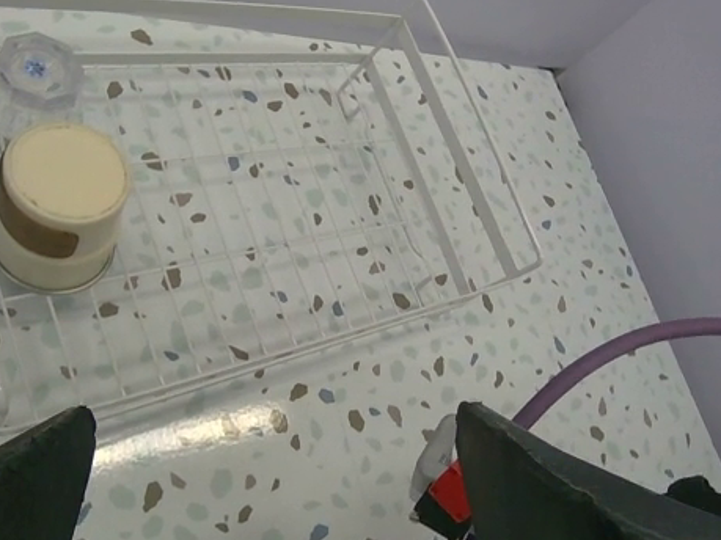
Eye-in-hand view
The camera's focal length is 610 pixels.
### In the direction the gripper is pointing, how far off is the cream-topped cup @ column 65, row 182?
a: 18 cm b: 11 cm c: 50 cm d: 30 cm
a

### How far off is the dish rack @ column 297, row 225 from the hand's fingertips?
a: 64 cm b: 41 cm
b

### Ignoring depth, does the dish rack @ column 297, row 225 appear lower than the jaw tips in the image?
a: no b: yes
a

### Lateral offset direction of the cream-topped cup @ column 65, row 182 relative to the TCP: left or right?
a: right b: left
b

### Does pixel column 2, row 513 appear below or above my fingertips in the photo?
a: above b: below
b

